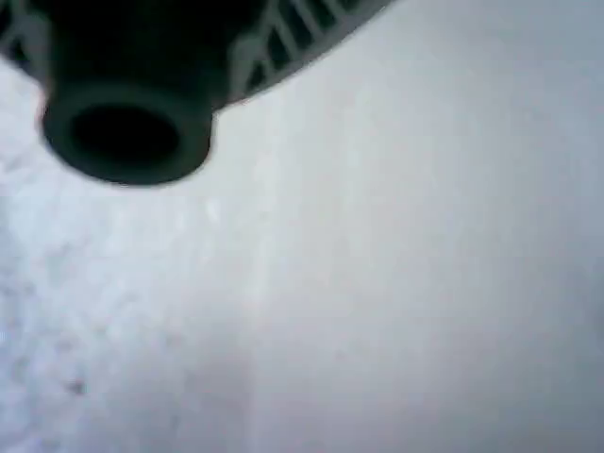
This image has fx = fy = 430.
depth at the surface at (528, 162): 0.18 meters.
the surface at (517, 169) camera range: 0.18 meters.
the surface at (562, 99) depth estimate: 0.17 meters.
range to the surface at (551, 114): 0.17 meters.
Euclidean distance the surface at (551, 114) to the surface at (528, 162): 0.02 meters.
